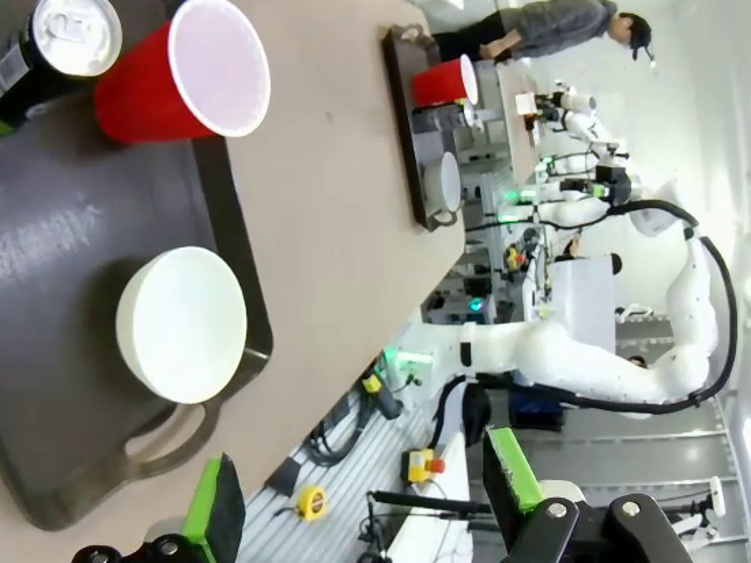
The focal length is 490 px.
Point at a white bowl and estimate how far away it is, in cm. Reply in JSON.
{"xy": [181, 313], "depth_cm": 36.3}
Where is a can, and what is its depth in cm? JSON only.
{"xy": [70, 40], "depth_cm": 19.7}
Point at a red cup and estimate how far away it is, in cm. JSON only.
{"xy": [174, 94], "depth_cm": 28.4}
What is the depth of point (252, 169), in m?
0.525
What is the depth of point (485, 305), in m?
3.301
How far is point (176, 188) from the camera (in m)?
0.409
